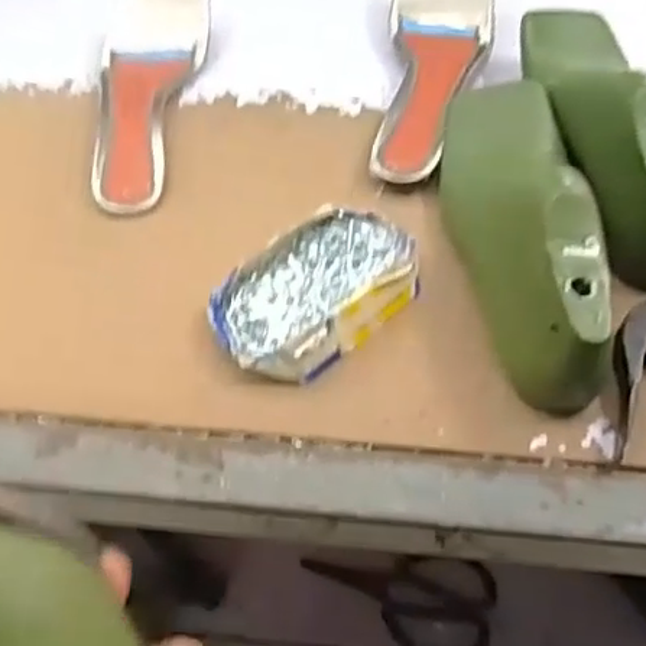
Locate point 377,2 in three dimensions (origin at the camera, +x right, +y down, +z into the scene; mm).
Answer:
(47, -277, 719)

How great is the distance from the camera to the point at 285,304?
1.666 feet

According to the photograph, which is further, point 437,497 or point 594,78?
point 594,78

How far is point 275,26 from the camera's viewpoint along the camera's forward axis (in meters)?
0.700

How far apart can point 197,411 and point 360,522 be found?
0.116 m

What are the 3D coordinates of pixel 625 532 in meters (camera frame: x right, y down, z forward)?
(0.149, 0.103, 0.421)

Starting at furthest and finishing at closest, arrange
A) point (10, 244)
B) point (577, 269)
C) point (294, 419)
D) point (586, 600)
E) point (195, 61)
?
point (586, 600) → point (195, 61) → point (10, 244) → point (294, 419) → point (577, 269)

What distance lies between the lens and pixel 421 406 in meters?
0.473

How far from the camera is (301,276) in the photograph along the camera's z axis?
20.50 inches

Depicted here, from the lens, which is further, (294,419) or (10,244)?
(10,244)

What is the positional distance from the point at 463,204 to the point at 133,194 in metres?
0.225

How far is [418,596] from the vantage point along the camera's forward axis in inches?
31.30

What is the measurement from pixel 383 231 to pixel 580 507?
0.203m

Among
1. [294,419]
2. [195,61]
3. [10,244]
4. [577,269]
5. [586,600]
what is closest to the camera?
[577,269]

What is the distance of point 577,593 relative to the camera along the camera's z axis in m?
0.775

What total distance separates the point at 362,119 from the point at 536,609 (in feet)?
1.562

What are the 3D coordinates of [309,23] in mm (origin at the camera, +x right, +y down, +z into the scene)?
(-11, -252, 702)

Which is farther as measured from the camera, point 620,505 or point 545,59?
point 545,59

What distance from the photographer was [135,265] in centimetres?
55.3

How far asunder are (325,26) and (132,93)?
0.180 metres

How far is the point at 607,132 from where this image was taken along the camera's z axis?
50.5cm

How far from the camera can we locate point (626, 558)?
42.9 centimetres

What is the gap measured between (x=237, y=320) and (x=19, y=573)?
31.5 centimetres
